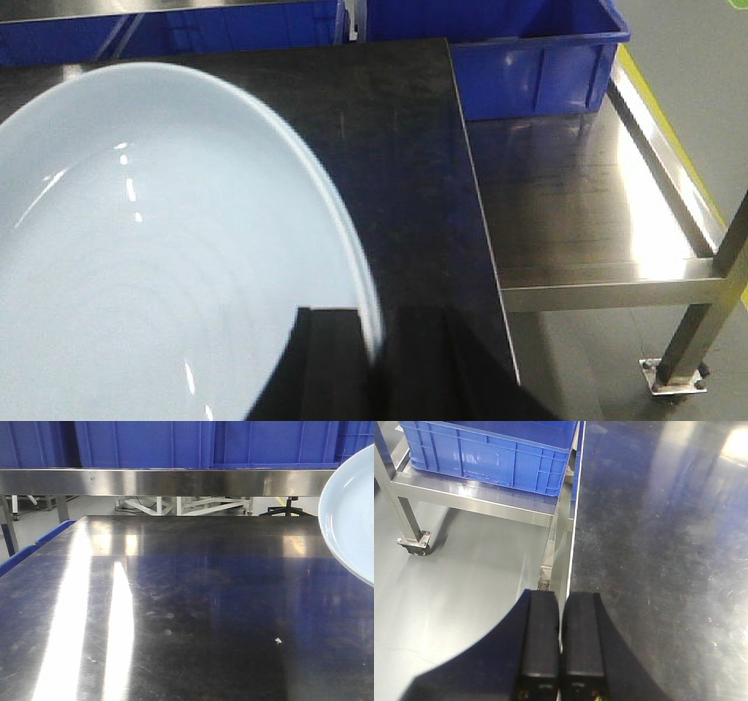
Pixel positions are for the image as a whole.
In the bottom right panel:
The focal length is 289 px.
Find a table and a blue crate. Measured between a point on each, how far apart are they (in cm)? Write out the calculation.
Table: at (654, 538), depth ≈ 28.5 cm
Blue crate: at (485, 455), depth ≈ 73.3 cm
Gap across the image ≈ 34.9 cm
Depth gap = 73.3 − 28.5 = 44.8 cm
Straight-line distance = √(gap across the image² + depth gap²) = √(34.9² + 44.8²) = 56.8 cm
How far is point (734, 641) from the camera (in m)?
0.27
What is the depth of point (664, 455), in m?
0.36
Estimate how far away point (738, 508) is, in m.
0.33
